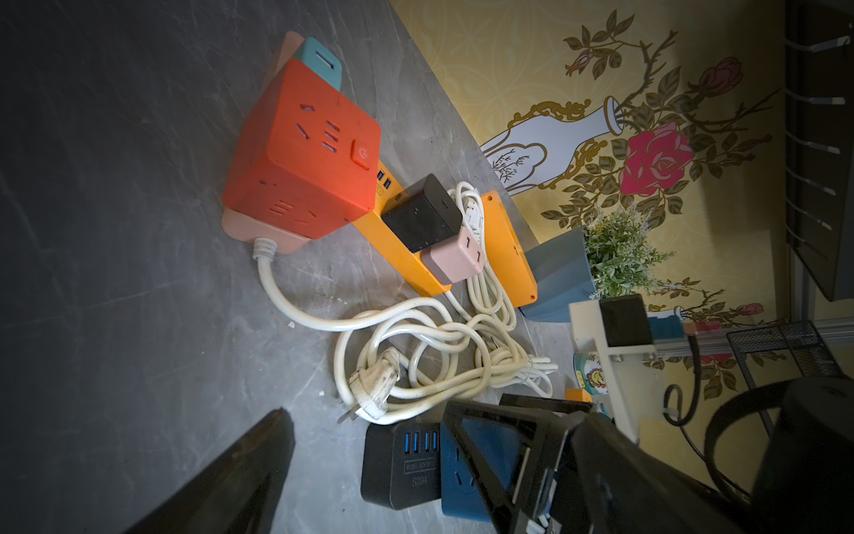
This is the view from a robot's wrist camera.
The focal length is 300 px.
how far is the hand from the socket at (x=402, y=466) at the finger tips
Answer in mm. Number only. 139
